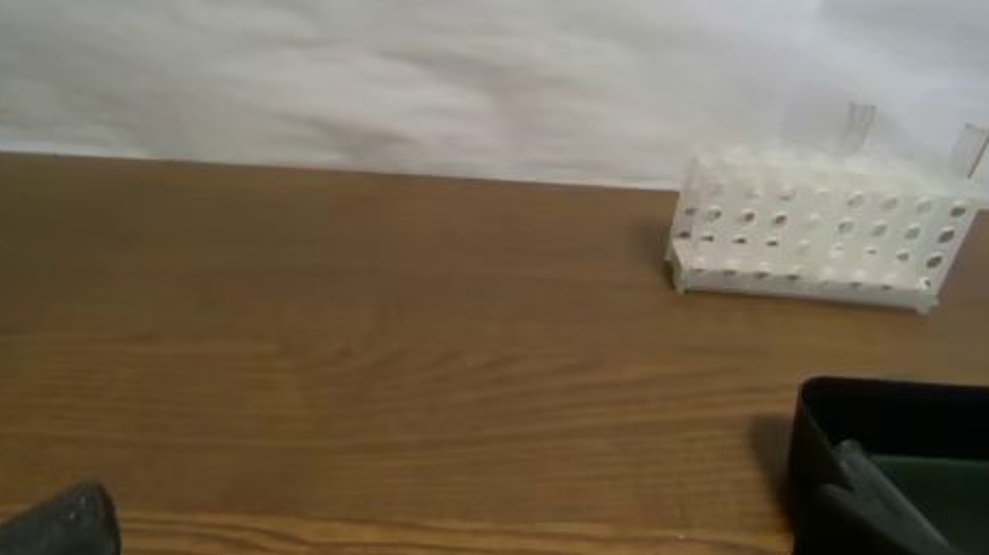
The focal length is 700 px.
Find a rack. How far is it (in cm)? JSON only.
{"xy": [826, 231], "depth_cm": 45.8}
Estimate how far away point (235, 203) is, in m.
0.560
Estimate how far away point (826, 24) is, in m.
0.561
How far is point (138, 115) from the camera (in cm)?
61.2
